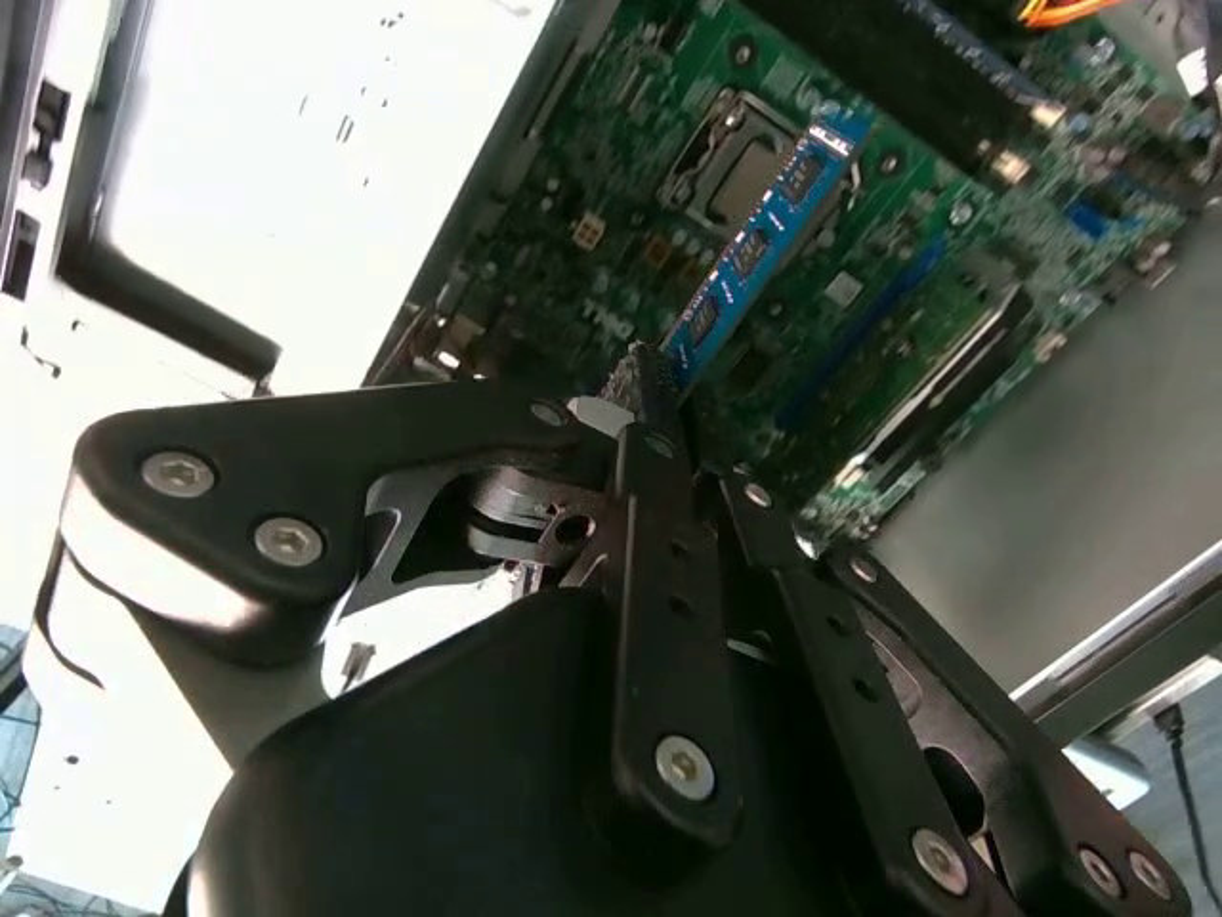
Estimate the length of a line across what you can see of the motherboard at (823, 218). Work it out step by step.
True size ~ 25.4 cm
Endpoints: (553, 91), (1072, 335)
Size in the image = sqrt((1072 - 553)**2 + (335 - 91)**2) = 573 px
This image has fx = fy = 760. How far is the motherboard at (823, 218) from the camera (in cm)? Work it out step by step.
Depth = focal length * true size / size in the image = 760 * 25.4 / 573 = 33.7 cm
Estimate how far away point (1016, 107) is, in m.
0.28
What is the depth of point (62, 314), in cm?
19.5
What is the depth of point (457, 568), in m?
0.11
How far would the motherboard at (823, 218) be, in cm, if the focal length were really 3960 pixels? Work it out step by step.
Depth = focal length * true size / size in the image = 3960 * 25.4 / 573 = 175.5 cm
